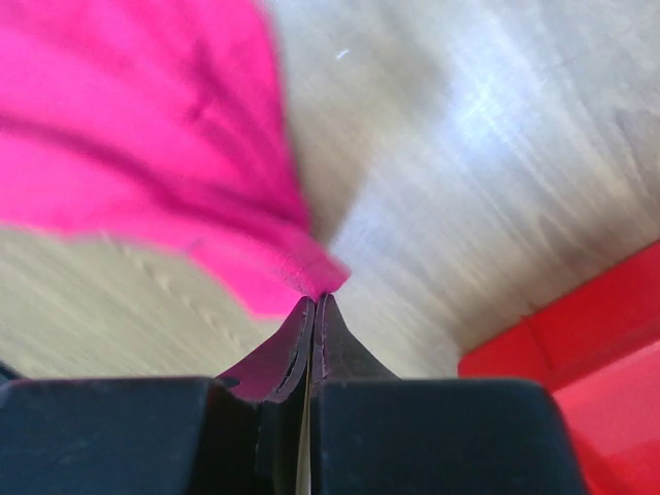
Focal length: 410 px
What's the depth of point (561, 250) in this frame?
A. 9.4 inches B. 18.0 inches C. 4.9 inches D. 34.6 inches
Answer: A.
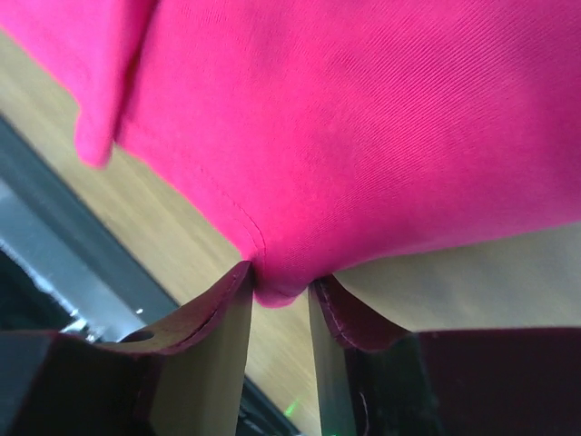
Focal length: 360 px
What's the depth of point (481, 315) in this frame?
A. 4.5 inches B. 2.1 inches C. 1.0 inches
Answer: A.
